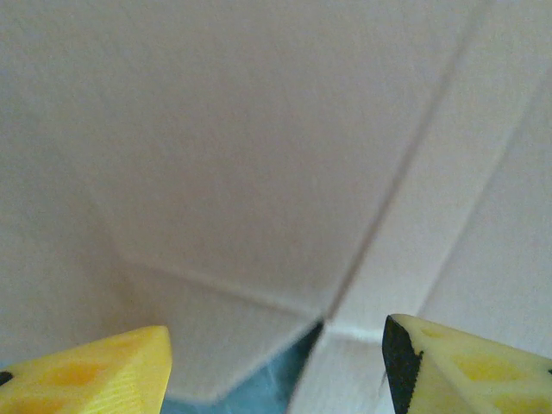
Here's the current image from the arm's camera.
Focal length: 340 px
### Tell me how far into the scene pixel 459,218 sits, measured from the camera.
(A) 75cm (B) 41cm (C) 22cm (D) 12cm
(D) 12cm

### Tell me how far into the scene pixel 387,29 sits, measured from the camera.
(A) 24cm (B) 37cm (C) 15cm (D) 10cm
(D) 10cm

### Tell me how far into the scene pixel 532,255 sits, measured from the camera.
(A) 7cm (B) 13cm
(B) 13cm

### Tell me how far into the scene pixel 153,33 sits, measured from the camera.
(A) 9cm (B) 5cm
(A) 9cm

